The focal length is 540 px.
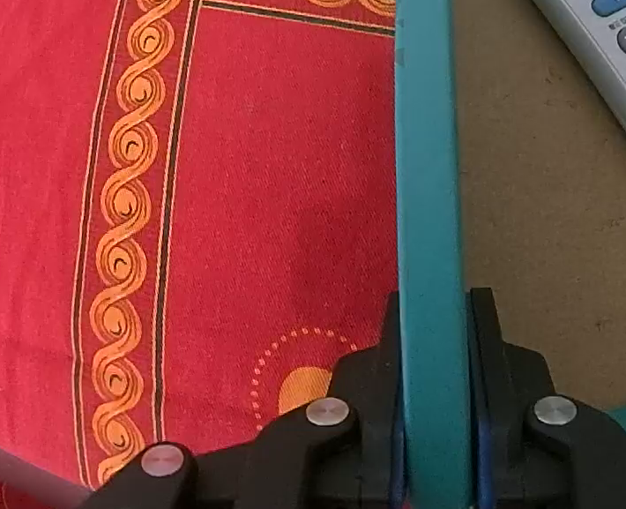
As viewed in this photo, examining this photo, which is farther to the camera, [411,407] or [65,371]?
[65,371]

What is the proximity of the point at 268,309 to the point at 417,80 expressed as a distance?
9.2 cm

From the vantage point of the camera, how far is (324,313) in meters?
0.162

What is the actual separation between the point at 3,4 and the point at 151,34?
0.272 feet

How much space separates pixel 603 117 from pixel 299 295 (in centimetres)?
10.3

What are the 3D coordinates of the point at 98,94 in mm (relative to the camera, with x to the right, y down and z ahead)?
(-78, -52, 176)

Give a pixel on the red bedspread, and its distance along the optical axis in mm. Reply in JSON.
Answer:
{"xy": [11, 69], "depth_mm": 184}

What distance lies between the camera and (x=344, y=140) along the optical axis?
0.163 metres

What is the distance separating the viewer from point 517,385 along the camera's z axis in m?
0.084

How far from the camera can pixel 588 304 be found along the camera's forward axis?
134 mm

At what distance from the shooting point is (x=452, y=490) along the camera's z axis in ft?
0.265

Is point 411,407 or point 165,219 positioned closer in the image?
point 411,407

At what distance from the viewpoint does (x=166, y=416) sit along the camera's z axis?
0.169 m

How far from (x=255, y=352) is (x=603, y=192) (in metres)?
0.112

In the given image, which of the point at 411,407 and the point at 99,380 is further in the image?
the point at 99,380

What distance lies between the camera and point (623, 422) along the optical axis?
12.3cm

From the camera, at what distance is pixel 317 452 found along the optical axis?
0.251 feet

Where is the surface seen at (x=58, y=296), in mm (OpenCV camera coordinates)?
(-90, 18, 176)
